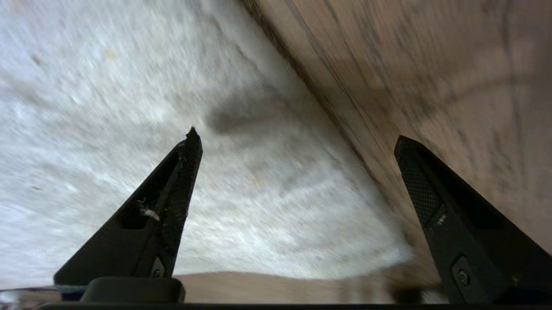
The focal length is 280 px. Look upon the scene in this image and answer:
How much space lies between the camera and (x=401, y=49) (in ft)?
0.451
